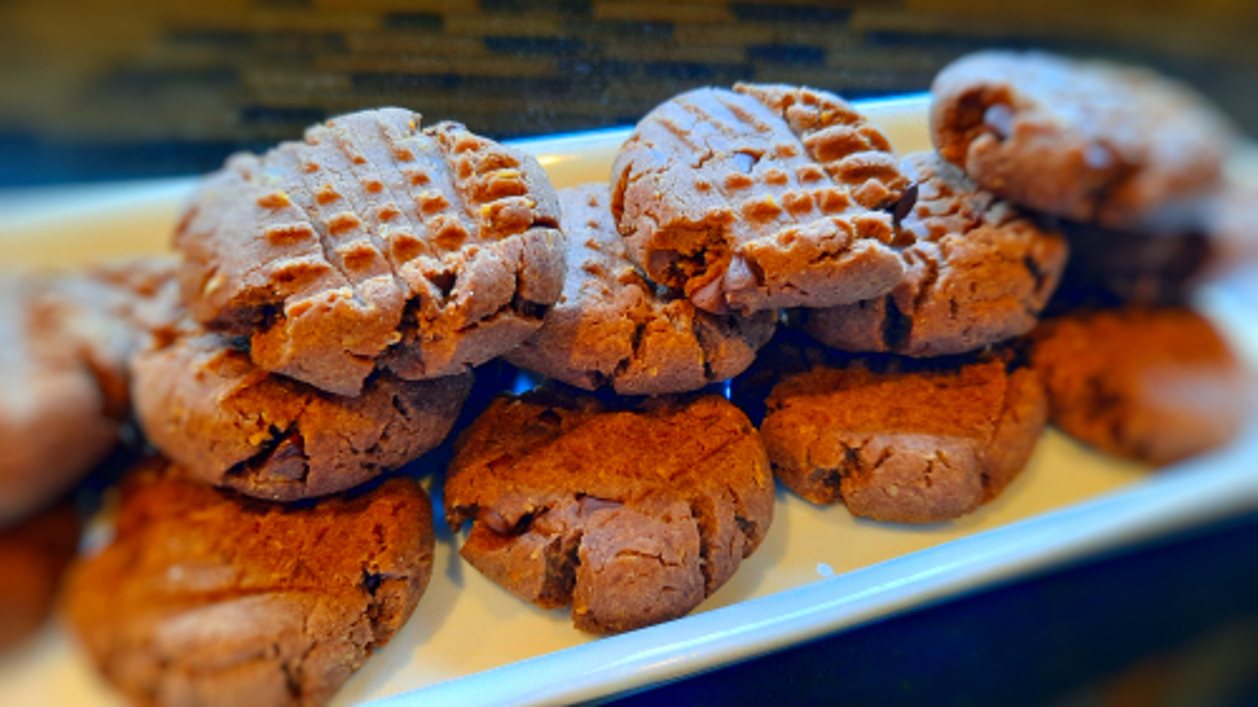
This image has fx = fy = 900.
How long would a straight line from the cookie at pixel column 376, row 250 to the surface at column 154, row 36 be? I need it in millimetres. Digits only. 52
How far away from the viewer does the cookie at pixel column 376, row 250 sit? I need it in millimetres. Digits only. 151
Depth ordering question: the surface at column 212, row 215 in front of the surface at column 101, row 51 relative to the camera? No
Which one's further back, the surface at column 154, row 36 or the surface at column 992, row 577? surface at column 992, row 577
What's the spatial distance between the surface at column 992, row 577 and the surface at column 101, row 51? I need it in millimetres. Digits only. 170
